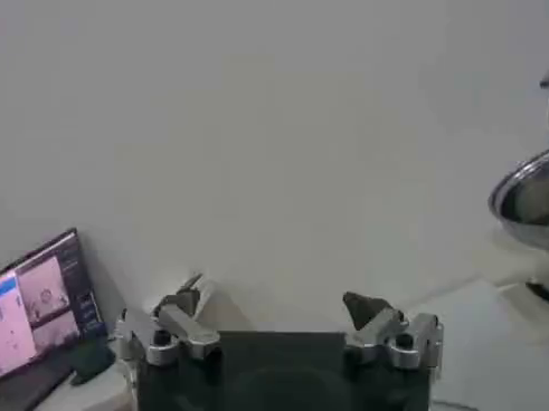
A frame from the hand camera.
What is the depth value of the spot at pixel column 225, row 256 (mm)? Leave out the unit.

756

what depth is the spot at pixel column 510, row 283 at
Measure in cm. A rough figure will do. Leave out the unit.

30

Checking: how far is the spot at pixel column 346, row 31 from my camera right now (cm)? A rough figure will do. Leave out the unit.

62

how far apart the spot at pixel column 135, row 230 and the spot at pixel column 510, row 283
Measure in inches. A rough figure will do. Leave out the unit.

27

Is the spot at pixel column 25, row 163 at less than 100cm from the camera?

Yes.

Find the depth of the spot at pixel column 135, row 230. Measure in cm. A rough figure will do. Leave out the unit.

78

